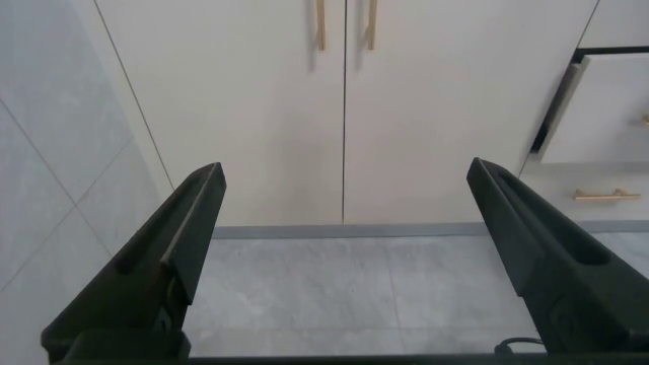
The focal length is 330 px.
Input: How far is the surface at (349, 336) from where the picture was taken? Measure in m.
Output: The camera is 0.775 m from the surface at (349, 336).
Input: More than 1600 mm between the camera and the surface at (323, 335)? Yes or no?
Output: No.
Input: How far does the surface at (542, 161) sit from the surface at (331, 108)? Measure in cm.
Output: I get 49.4 cm.
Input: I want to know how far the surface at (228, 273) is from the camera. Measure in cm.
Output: About 90.5 cm from the camera.
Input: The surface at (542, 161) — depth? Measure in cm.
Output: The depth is 73.4 cm.
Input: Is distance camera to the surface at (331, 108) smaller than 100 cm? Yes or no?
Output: Yes.
